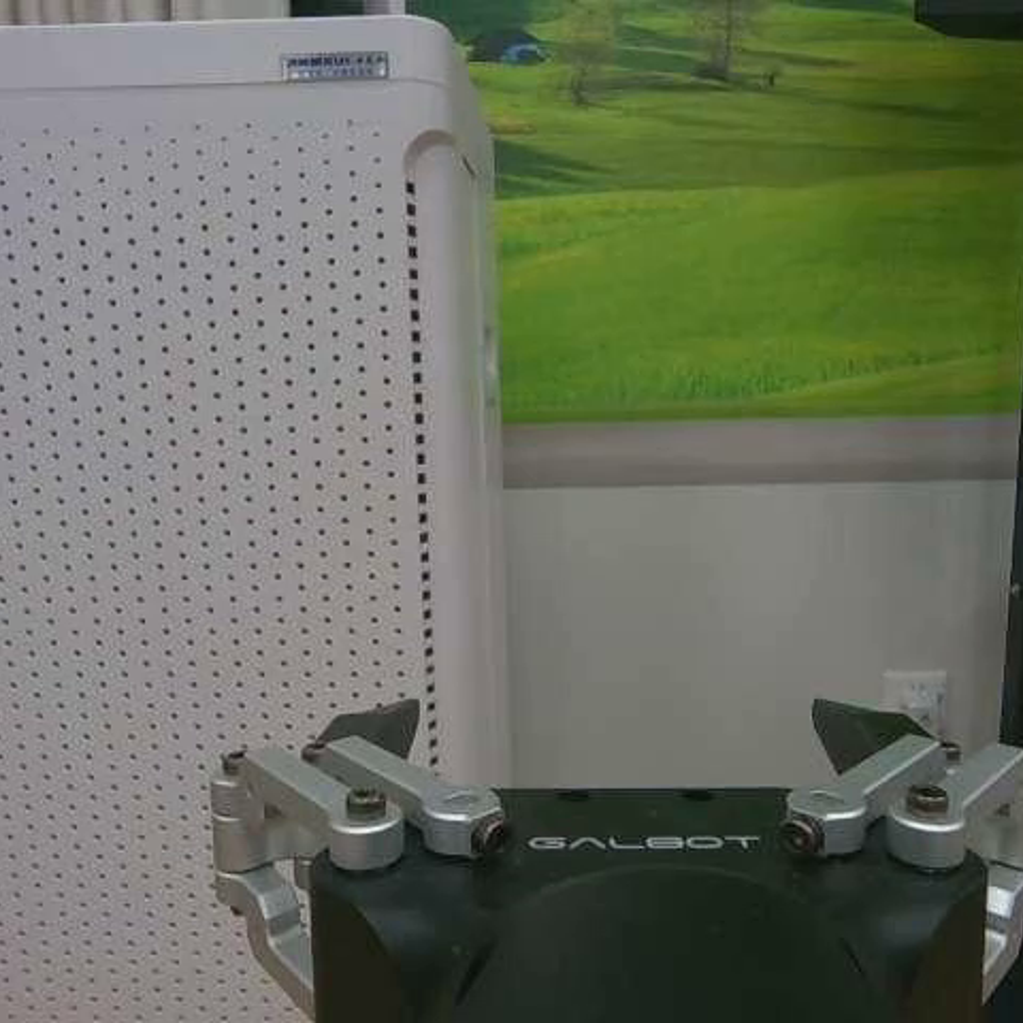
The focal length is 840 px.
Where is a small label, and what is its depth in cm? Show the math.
Pixel: (299, 65)
Edges: (282, 66), (388, 66)
Size in pixels = 388 - 282 = 106 px
Real size ≈ 6.9 cm
Depth = focal length × real size / size in pixels = 840 × 6.9 / 106 = 54.7 cm
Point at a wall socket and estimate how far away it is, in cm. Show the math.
Pixel: (915, 693)
Edges: (883, 703), (945, 703)
Size in pixels = 945 - 883 = 62 px
Real size ≈ 7.9 cm
Depth = focal length × real size / size in pixels = 840 × 7.9 / 62 = 107.0 cm
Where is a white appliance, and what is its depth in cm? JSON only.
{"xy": [195, 416], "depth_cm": 57.5}
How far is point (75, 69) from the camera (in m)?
0.543
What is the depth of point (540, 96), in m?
1.021
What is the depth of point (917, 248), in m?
1.030
